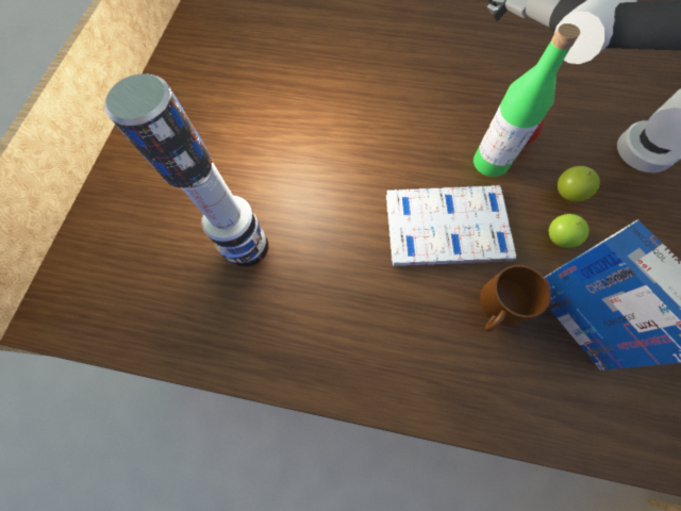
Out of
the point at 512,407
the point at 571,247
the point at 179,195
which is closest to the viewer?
the point at 512,407

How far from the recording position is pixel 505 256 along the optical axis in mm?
676

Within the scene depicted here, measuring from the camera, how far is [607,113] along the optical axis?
812 mm

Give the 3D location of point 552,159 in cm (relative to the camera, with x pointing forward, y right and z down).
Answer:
(77.3, 46.1, -20.9)

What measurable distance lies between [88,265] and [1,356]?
1.084m

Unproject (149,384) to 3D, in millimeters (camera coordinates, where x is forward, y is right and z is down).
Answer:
(1308, -702, 475)

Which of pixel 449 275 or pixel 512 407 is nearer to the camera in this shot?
pixel 512 407

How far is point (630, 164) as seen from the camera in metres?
0.753

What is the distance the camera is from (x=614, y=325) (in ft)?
1.749

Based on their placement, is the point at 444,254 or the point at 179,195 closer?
the point at 444,254

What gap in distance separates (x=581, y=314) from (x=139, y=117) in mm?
679

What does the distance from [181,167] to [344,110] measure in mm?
527

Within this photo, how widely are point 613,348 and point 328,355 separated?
460mm

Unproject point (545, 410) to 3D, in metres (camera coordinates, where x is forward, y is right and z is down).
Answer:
(0.595, 0.343, 0.259)

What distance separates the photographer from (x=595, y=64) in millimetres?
866

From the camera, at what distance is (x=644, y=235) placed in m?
0.476

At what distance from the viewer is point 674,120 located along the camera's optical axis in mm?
652

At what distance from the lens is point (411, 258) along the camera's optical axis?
682mm

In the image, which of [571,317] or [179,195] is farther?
[179,195]

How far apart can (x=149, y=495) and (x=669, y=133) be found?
169.9 cm

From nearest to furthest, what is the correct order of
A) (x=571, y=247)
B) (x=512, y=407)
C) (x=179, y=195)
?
(x=512, y=407), (x=571, y=247), (x=179, y=195)

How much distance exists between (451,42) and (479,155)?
1.233 feet

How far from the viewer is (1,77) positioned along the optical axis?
190.6 cm
